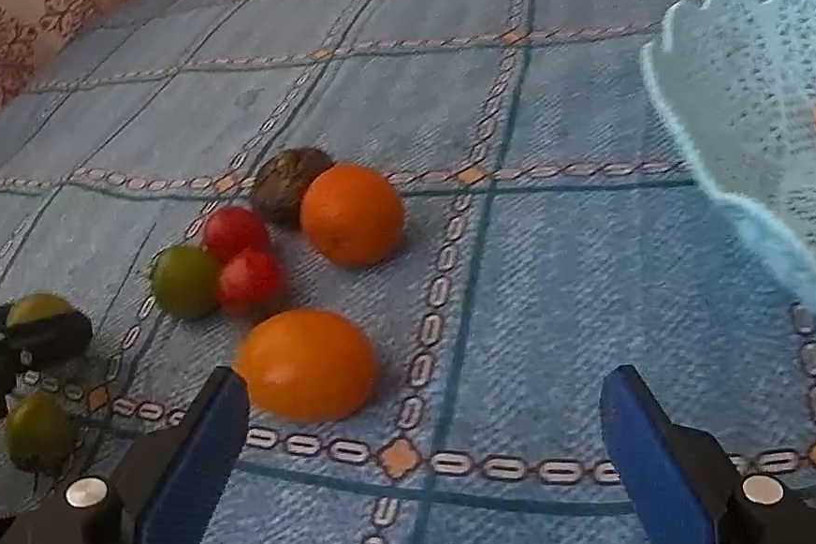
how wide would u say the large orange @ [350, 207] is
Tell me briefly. Maybe 3.8 cm.
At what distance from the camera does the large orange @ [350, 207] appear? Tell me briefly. 20.1 cm from the camera.
